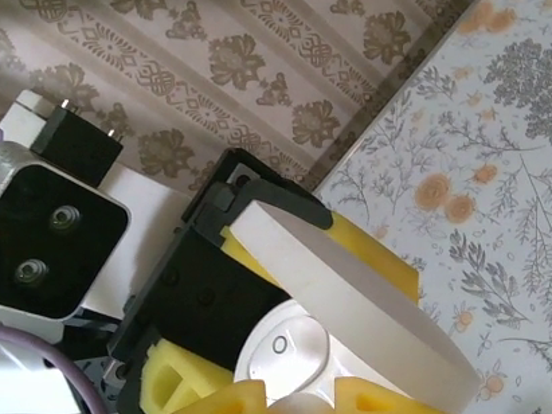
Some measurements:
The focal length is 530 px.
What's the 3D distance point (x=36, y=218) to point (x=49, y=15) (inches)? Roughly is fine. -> 19 in
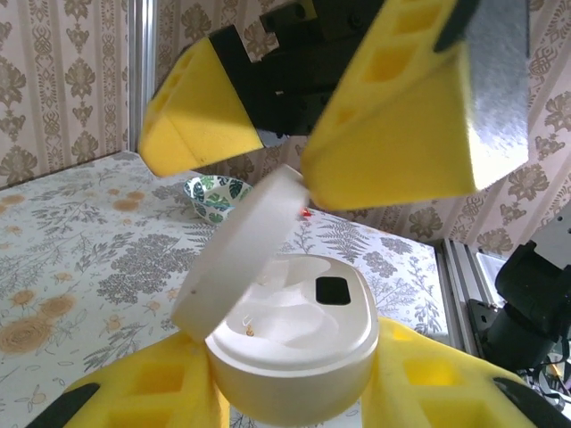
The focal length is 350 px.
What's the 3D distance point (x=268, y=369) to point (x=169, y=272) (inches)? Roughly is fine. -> 17 in
